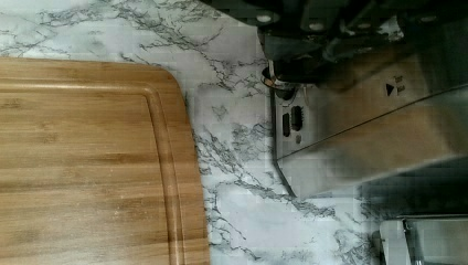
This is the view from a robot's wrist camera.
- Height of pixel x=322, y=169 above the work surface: 8 centimeters
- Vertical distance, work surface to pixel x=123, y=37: 0 centimeters
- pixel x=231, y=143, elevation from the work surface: 0 centimeters
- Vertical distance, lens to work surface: 25 centimeters
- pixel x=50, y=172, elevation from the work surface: 2 centimeters
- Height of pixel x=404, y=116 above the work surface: 14 centimeters
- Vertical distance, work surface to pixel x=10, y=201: 2 centimeters
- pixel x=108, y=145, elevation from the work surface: 2 centimeters
